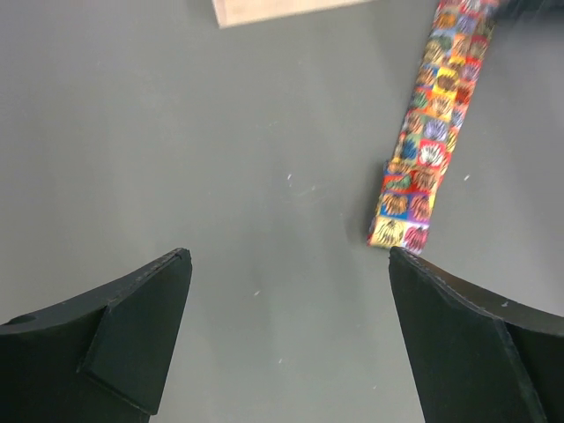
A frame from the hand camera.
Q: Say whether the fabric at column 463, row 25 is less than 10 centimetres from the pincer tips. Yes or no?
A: no
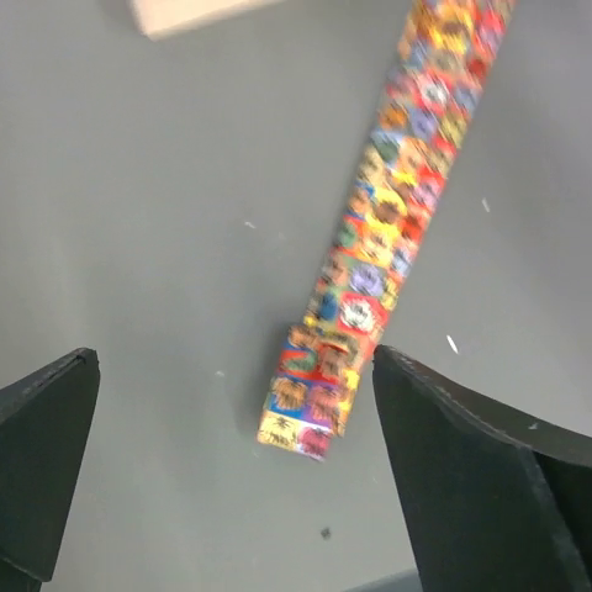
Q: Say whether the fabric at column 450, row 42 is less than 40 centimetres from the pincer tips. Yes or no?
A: yes
